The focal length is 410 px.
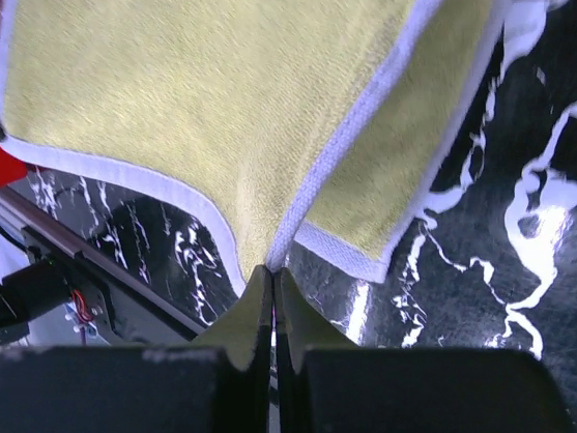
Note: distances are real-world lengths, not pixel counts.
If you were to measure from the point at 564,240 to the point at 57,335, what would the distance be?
72.1 cm

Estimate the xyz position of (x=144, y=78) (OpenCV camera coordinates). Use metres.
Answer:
(-0.072, -0.069, 0.201)

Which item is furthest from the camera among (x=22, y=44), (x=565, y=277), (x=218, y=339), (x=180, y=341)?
(x=180, y=341)

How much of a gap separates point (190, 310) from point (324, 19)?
279 millimetres

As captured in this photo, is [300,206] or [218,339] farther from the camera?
[300,206]

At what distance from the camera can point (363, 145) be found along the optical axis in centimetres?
18.5

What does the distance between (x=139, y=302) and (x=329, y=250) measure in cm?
27.6

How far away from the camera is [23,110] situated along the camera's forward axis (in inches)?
8.64

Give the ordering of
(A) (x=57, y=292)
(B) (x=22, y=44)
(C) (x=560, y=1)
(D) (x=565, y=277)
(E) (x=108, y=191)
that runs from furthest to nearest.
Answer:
(A) (x=57, y=292), (E) (x=108, y=191), (B) (x=22, y=44), (D) (x=565, y=277), (C) (x=560, y=1)

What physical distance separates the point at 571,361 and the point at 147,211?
0.30 metres

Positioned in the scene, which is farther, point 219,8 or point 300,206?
point 219,8

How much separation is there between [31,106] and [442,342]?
25.3 centimetres

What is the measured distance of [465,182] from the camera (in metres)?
0.17

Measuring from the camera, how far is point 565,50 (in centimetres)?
13.4

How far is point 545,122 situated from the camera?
0.477 ft

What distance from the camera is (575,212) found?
15.0cm

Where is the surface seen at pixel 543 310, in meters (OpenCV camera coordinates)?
(0.107, 0.039, 0.171)

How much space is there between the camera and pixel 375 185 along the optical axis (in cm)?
19.1

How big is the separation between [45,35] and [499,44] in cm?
21.4

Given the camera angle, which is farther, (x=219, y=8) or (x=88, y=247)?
(x=88, y=247)

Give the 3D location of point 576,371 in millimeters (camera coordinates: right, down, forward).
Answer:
(122, 66, 173)

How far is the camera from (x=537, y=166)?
0.15 metres

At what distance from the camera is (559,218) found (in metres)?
0.15
